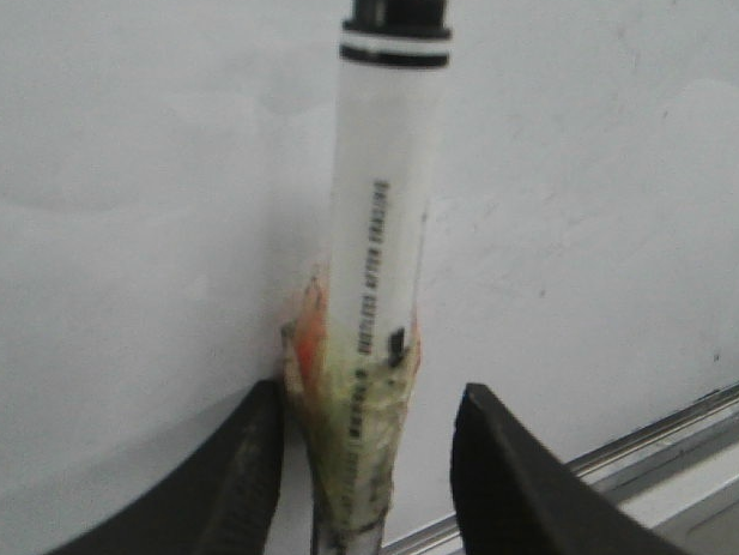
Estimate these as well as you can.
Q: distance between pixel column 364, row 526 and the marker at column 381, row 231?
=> About 5.9 centimeters
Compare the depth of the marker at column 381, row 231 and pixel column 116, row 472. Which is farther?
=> Pixel column 116, row 472
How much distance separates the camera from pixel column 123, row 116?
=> About 8.4 centimeters
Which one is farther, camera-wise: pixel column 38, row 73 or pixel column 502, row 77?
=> Pixel column 502, row 77
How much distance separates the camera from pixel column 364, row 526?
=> About 11.3 centimeters
